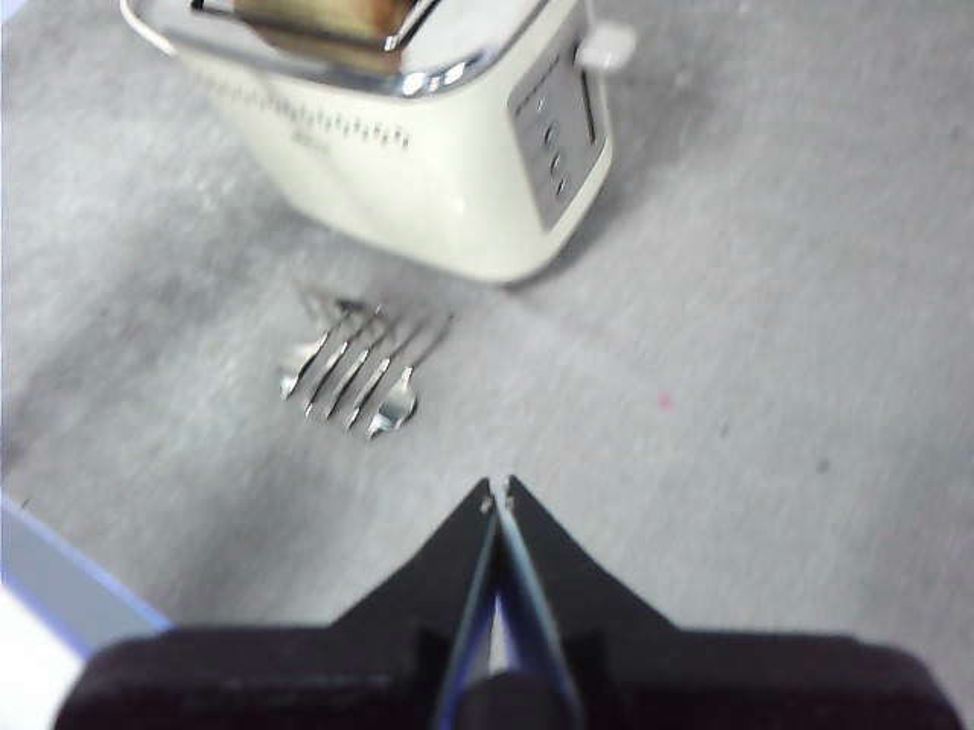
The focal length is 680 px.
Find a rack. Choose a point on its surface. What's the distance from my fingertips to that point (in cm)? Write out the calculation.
Where the fingertips would meet: at (504, 527), depth ≈ 12.3 cm
Rack: at (353, 367), depth ≈ 47.1 cm
Forward = object depth - fingertip depth = 47.1 - 12.3 = 34.8 cm
Right of the fingertips ≈ -10.1 cm
Down from the fingertips ≈ -2.6 cm
Total distance = sqrt(forward^2 + right^2 + down^2) = sqrt(34.8^2 + (-10.1)^2 + (-2.6)^2) = 36.3 cm
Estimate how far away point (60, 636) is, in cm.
43.6
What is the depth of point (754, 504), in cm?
36.9
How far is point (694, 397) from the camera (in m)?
0.404
